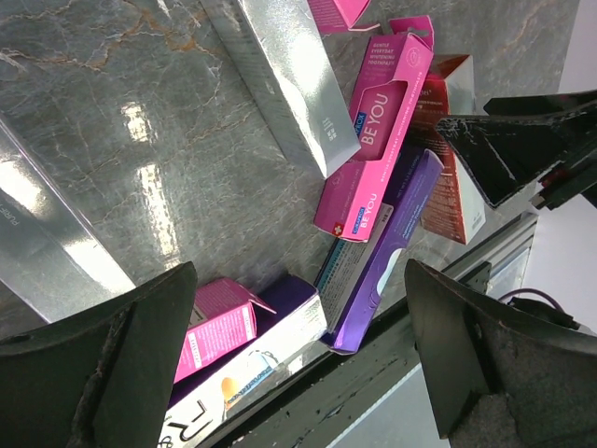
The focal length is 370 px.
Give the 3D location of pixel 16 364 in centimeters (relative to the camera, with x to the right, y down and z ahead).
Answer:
(-4.6, 2.2, 5.7)

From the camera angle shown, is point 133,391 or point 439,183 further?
point 439,183

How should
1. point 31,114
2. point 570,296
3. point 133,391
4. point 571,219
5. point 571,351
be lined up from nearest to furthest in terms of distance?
point 571,351 → point 133,391 → point 31,114 → point 571,219 → point 570,296

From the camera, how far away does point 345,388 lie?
434mm

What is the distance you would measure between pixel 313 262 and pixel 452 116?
0.16 meters

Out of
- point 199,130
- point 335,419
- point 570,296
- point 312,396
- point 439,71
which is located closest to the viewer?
point 199,130

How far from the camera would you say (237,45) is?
7.98 inches

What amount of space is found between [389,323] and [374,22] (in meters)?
0.34

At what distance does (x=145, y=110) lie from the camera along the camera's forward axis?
20.0 cm

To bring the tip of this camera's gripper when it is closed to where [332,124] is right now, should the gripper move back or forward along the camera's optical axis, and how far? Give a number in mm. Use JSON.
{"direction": "forward", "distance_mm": 81}

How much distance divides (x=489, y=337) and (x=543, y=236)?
0.79m

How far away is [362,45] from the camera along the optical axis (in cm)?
28.7

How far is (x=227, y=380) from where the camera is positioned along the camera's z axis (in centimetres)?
24.7

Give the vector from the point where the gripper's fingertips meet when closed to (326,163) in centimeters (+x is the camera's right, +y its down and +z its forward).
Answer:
(1.7, -5.9, 8.9)

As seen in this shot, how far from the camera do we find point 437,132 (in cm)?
30.9

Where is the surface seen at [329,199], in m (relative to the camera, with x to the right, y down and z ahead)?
(0.021, -0.021, 0.299)

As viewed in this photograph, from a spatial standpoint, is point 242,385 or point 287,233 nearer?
point 242,385

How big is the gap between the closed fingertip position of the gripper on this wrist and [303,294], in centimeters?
13.7

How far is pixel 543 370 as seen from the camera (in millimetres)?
64

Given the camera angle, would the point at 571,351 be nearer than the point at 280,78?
Yes

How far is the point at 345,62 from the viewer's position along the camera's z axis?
282 mm

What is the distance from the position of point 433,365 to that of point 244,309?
0.15 meters

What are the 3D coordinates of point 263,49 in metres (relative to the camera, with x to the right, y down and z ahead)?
(-0.021, -0.090, 0.186)

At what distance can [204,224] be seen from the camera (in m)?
0.25

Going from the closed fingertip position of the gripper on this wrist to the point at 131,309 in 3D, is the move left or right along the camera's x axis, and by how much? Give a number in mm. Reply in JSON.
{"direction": "left", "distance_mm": 44}

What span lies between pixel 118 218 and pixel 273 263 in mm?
126

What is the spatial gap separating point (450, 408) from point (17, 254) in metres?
0.17
